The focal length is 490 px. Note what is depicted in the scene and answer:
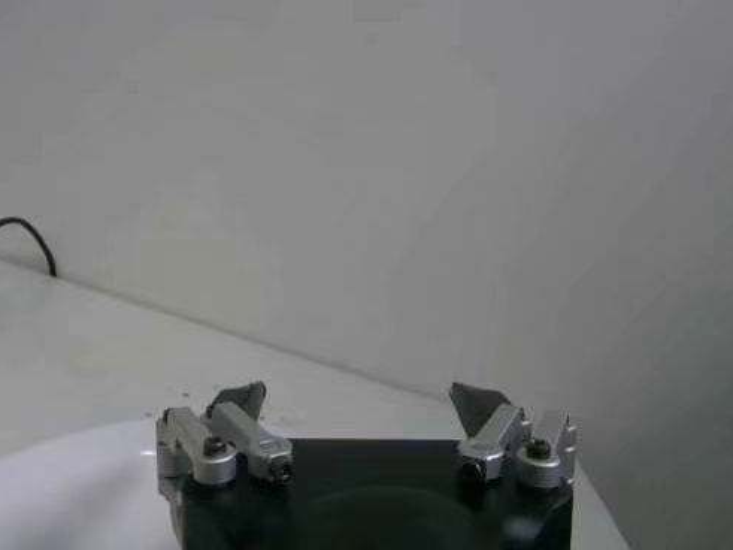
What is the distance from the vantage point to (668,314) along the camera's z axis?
50.3 centimetres

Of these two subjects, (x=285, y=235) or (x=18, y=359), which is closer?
(x=18, y=359)

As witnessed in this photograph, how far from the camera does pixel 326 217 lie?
52.3 centimetres

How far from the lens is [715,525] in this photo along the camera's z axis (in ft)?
1.785

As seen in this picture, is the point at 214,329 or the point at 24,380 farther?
the point at 214,329

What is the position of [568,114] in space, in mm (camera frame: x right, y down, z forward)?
(191, -152, 476)

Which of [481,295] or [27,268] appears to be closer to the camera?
[481,295]

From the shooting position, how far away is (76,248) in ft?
1.843

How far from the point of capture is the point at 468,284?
0.519 m

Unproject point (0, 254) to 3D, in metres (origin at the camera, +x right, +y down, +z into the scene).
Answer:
(-0.453, -0.025, 0.573)

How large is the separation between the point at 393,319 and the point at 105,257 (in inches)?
13.63

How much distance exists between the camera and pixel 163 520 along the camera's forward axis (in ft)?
0.875

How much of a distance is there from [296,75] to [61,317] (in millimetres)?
343

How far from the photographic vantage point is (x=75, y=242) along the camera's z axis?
0.561 metres

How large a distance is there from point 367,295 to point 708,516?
435mm

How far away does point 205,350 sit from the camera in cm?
49.5

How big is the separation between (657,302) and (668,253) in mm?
50
